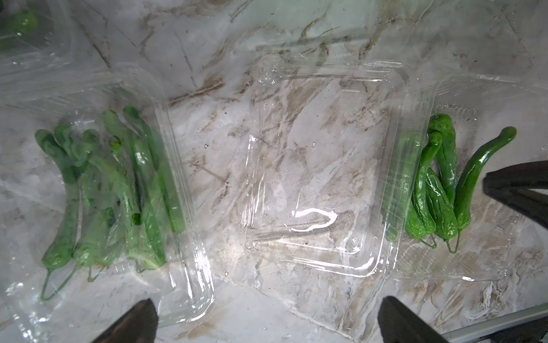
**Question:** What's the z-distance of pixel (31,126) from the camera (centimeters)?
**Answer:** 18.5

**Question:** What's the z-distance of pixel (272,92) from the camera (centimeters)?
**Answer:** 21.1

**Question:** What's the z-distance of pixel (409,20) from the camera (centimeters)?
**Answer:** 21.9

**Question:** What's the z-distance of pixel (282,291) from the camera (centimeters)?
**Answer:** 24.9

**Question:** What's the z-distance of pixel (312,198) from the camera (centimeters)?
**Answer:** 23.5

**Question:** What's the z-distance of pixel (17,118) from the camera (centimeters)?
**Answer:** 18.3

